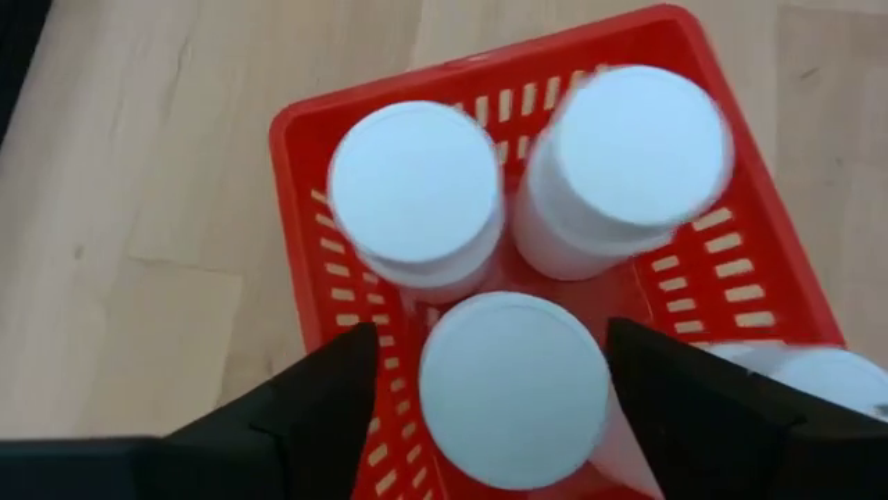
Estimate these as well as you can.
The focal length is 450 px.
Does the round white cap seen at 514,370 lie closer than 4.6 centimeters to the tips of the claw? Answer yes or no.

Yes

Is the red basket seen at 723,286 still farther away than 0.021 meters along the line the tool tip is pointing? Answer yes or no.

No

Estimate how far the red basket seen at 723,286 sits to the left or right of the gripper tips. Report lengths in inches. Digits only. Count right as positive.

+2.4

